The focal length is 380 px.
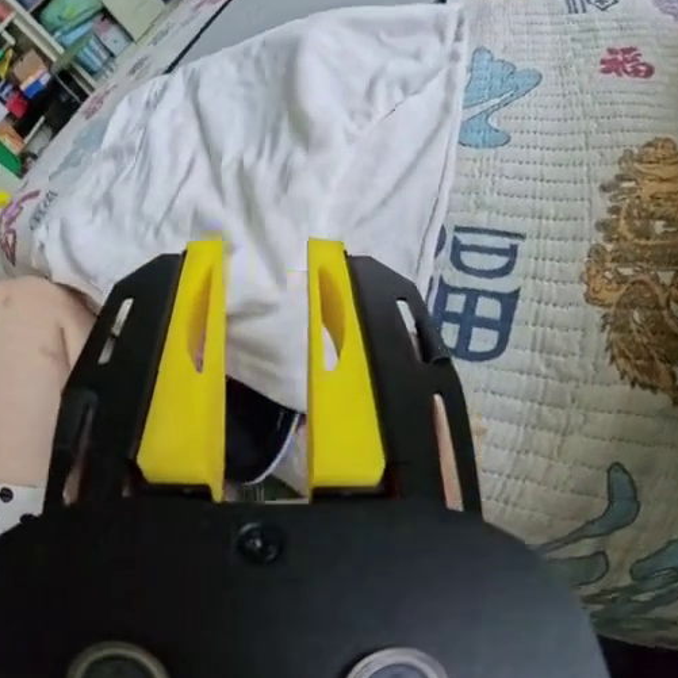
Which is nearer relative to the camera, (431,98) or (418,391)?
(418,391)

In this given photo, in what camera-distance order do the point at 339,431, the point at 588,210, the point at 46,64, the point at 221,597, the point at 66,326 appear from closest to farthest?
the point at 221,597 < the point at 339,431 < the point at 588,210 < the point at 66,326 < the point at 46,64

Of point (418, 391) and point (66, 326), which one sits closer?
point (418, 391)

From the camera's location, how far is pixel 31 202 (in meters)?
0.662

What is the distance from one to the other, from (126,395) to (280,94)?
40.2 cm

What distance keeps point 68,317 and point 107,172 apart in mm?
244

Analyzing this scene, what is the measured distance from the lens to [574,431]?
22.2 cm

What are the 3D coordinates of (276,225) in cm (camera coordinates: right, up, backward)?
(-5.1, 9.4, -30.4)

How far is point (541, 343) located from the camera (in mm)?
242

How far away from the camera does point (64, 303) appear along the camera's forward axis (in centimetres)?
41.0

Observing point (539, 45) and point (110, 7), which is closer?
point (539, 45)

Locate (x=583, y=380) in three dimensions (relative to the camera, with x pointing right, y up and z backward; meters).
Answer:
(0.158, -0.033, -0.226)

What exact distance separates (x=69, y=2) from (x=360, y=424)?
3553 millimetres

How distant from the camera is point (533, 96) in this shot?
0.938 feet

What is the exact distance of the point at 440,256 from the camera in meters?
0.280

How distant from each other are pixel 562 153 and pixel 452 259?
133 mm

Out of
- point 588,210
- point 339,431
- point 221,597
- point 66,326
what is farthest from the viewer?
point 66,326

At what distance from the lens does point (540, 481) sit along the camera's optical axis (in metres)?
0.226

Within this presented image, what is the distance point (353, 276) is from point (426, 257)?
0.186 meters

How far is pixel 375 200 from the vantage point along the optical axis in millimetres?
292

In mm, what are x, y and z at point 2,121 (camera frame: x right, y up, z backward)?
(-2606, 1598, -1852)

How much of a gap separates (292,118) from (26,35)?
3.107 meters

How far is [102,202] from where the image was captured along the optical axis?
442 millimetres
